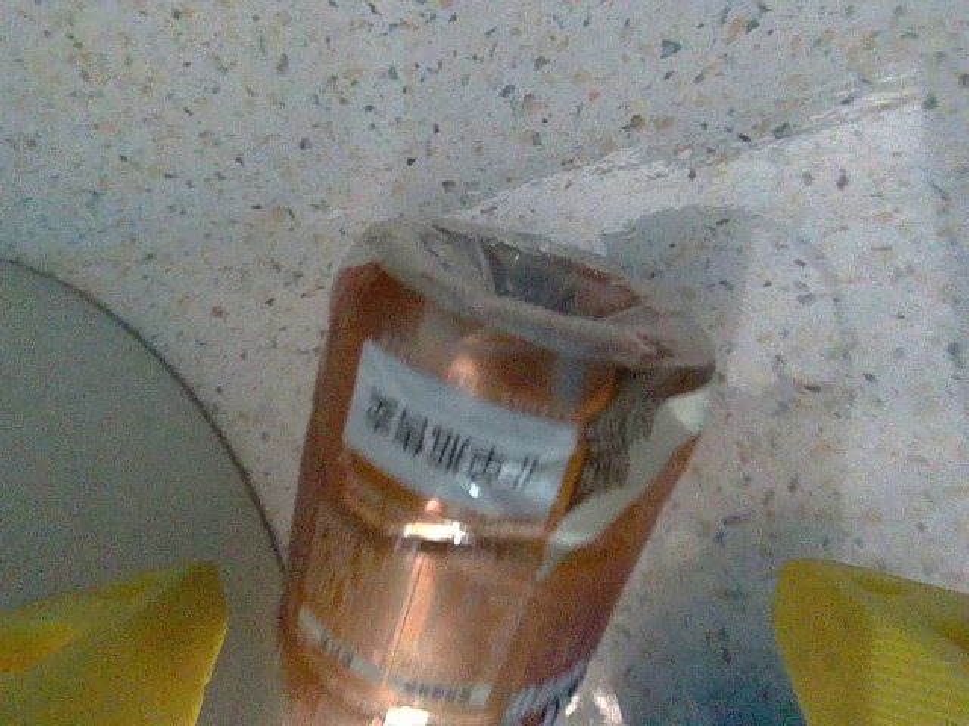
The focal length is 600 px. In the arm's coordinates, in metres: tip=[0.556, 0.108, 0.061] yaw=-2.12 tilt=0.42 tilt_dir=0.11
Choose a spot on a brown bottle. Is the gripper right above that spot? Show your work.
Brown bottle: at (470, 515)
Going straight down, the gripper lands at: (495, 588)
Gap right in the picture ≈ 0.003 m
Gap up in the picture ≈ 0.020 m
Picture right, in the arm's axes = (cos(yaw), sin(yaw)) = (cos(-2.12), sin(-2.12)) = (-0.522, -0.853)
Picture up, in the arm's axes = (-sin(yaw), cos(yaw)) = (0.853, -0.522)
Move = gap right × picture right + gap up × picture up = 0.003 × (-0.522, -0.853) + 0.020 × (0.853, -0.522) = (0.015, -0.013) m
Goal = tip + move = (0.556, 0.108) + (0.015, -0.013) = (0.571, 0.095) m
Length of the move = √(0.015² + (-0.013)²) = 0.01985 m
Lined up (within 0.02 m)? 0.01985 < 0.02, so yes
